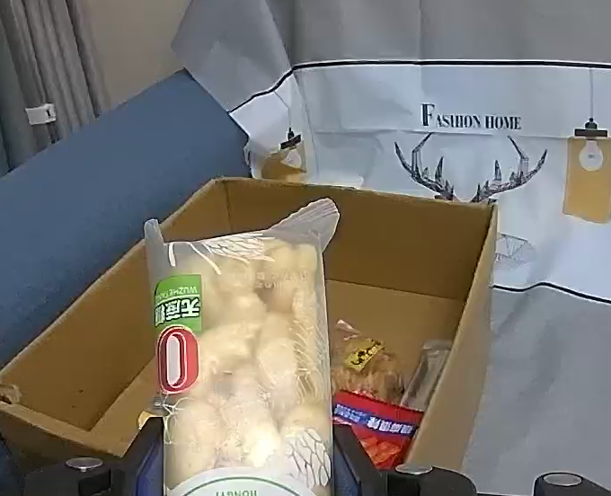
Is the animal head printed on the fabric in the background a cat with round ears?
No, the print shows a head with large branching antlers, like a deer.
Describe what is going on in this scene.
A clear plastic bag of pale, rounded food pieces is held up in front of the camera by a dark gripper. Behind it is an open brown box with a few other packaged items inside. A blue padded surface and a grey and white printed fabric fill the background.
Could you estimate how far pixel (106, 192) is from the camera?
Somewhere near 63.1 centimetres.
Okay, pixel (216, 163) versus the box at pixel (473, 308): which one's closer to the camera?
The box at pixel (473, 308) is nearer.
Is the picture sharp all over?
No, it is a bit soft, and the small print on the packaging is hard to read.
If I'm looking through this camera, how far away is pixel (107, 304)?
Depth: 51.9 centimetres.
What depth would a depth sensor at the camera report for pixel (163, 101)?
Maybe 80.6 centimetres.
